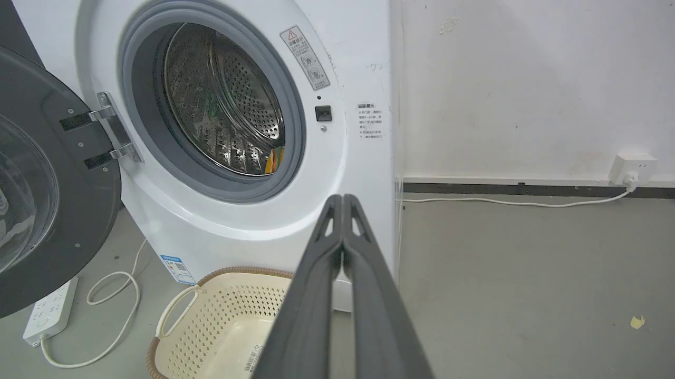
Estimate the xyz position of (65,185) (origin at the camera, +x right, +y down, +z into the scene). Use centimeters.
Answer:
(-46.8, -0.3, 43.2)

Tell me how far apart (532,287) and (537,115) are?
0.49m

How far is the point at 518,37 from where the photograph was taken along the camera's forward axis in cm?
65.4

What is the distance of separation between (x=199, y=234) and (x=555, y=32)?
998mm

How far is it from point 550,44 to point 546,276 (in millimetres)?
594

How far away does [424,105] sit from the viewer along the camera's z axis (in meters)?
0.81

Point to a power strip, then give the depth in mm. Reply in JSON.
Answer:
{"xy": [50, 310], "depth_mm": 699}

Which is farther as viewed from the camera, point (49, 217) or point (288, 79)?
point (49, 217)

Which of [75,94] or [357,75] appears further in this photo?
[75,94]

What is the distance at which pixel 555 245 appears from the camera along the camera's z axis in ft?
2.27

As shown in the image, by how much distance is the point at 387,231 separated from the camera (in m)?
0.42

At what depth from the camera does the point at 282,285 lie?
561 millimetres

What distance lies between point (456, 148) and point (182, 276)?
3.018 ft

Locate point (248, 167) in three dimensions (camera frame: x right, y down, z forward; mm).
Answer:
(-207, -47, 618)

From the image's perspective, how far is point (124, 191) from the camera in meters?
0.56

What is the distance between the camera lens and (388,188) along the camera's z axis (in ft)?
1.24

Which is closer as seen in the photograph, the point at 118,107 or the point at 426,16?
the point at 118,107

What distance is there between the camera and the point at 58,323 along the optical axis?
2.188 ft
